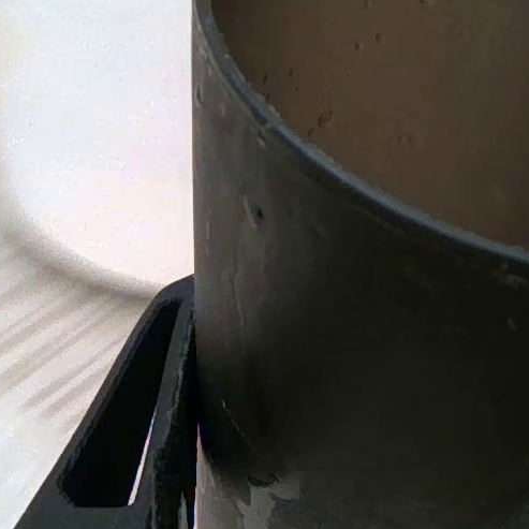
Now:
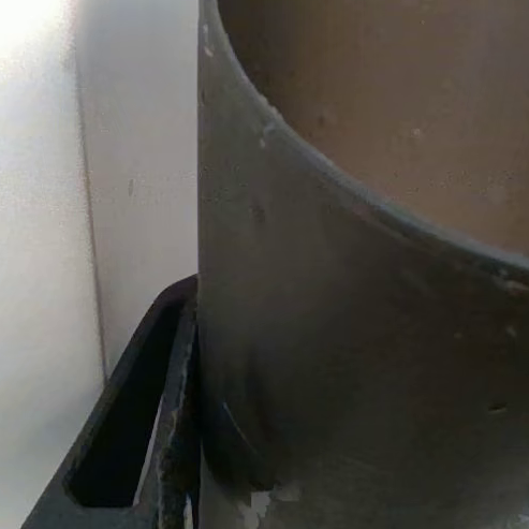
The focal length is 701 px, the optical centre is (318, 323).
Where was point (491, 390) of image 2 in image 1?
on the gripper
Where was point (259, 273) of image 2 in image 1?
on the gripper
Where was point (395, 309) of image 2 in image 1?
on the gripper
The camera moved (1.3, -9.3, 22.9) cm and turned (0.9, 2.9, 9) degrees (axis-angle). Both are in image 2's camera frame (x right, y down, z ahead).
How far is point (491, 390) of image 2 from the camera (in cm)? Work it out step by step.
Same point in image 1: it moves with the camera, so can't triangulate
Depth ≈ 8.2 cm
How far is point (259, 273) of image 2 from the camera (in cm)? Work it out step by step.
Same point in image 1: it moves with the camera, so can't triangulate
Depth ≈ 8.8 cm
